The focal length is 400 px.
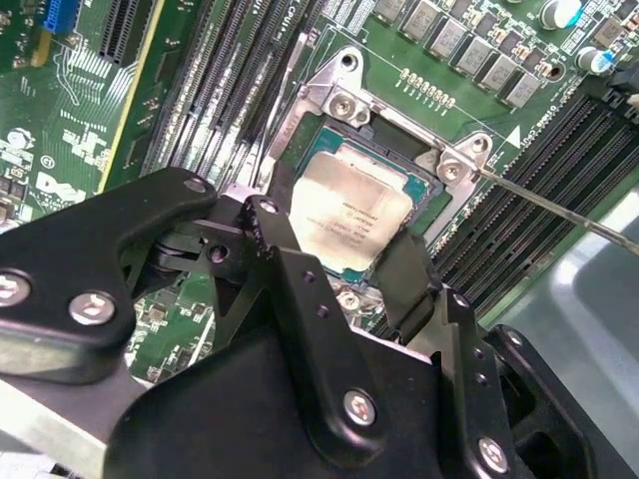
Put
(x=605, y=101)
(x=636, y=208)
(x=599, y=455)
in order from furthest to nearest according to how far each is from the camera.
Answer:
(x=636, y=208) > (x=605, y=101) > (x=599, y=455)

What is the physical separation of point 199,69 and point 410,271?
101 millimetres

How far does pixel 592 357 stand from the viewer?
142 millimetres

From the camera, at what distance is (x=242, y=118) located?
142 mm

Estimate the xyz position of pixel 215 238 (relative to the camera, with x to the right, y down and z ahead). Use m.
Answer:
(-0.027, 0.000, 0.106)

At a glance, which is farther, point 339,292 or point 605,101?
point 339,292

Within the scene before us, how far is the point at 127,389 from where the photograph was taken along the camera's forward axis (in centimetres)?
6.2

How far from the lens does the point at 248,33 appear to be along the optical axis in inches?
5.08

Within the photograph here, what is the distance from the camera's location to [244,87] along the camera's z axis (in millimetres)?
137

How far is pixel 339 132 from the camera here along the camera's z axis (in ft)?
0.460

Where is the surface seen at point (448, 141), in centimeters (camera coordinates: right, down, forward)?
(4.8, -3.5, 14.6)

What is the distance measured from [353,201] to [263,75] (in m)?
0.055

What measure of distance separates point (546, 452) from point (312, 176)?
0.107 meters

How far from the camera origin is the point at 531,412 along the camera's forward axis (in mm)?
99

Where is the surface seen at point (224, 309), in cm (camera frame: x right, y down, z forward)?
(-2.6, 2.0, 10.9)

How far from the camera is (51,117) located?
0.475ft

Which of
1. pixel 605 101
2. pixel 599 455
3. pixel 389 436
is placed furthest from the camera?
pixel 605 101

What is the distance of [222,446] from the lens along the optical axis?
5.6cm

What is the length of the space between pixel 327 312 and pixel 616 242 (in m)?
0.135

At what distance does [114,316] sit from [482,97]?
13.3 cm

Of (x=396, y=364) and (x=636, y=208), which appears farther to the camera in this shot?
(x=636, y=208)

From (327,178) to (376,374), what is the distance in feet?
0.269

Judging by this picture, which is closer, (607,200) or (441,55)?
(441,55)
